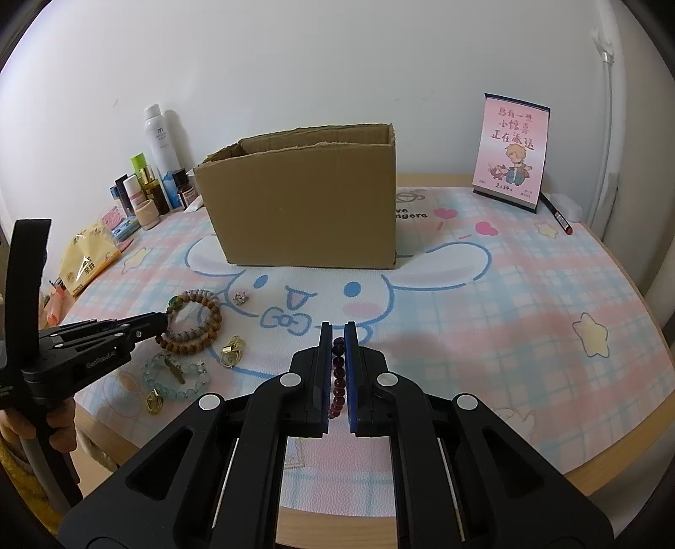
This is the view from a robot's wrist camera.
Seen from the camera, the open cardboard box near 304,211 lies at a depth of 8.2 in.
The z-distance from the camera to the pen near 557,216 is 10.5 in.
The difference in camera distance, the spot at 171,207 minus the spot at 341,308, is 11.0 in.
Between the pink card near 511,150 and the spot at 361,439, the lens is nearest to the spot at 361,439.
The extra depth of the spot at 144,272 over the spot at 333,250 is 2.4 in.
